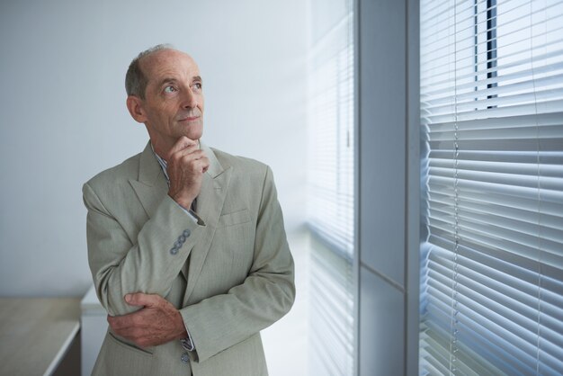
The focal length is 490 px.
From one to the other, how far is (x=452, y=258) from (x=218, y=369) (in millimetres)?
714

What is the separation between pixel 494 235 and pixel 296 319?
2274 millimetres

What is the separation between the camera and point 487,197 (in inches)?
44.9

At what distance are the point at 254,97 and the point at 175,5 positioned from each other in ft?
2.44

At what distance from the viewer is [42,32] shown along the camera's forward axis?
2994 mm

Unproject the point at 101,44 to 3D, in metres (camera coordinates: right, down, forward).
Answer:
(-1.11, -0.88, 3.03)

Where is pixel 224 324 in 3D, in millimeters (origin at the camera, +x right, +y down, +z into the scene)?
(-155, 369, 1334)

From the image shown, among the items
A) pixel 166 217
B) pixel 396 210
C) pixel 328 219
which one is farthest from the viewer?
pixel 328 219

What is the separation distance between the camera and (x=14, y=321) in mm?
2645

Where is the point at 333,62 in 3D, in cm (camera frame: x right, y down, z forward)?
(27, -66, 258)

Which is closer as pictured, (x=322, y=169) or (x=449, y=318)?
(x=449, y=318)

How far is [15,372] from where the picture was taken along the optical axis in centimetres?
210

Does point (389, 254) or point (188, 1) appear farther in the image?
point (188, 1)

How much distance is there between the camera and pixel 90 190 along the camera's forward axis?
1.38 meters

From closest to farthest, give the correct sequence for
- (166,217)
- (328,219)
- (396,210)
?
(166,217) < (396,210) < (328,219)

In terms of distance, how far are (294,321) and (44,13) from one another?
2.46 metres

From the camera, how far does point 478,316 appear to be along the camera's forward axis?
3.88 ft

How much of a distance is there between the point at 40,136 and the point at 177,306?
7.01 feet

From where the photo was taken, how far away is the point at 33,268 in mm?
3080

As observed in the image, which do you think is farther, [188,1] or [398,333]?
[188,1]

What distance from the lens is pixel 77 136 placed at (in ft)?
10.0

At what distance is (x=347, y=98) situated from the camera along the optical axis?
2303mm

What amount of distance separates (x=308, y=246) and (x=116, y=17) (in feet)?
6.17
